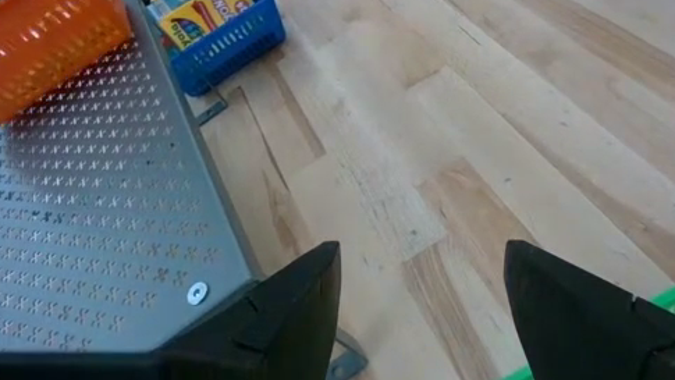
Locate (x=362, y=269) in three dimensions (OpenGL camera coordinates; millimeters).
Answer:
(18, -56, -318)

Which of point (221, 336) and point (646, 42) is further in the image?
point (646, 42)

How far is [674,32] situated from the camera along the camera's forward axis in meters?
0.313

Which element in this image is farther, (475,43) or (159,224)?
(475,43)

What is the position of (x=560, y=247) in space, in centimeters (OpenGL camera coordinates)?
(13.9, -3.6, -26.9)

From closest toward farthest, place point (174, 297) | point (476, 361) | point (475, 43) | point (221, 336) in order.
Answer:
point (221, 336), point (174, 297), point (476, 361), point (475, 43)

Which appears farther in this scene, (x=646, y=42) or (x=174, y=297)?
(x=646, y=42)

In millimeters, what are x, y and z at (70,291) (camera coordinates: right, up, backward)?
(-121, -46, -218)

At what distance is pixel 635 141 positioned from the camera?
0.928 ft

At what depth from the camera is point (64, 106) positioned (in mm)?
316

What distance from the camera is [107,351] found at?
190mm

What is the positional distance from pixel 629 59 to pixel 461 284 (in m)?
0.216

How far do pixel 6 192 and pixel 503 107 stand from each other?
336mm

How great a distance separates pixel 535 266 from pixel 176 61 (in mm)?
450

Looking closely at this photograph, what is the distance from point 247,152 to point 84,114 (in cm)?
15.2

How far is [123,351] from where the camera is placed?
0.187m

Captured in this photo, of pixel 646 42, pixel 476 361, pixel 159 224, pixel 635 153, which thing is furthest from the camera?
pixel 646 42

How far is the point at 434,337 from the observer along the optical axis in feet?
0.895

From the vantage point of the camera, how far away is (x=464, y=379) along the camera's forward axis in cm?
25.4

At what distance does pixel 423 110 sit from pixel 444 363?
20.1 cm

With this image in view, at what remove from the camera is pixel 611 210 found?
26.6 cm

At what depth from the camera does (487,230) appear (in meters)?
0.294

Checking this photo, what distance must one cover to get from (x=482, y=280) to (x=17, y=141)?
0.316 m
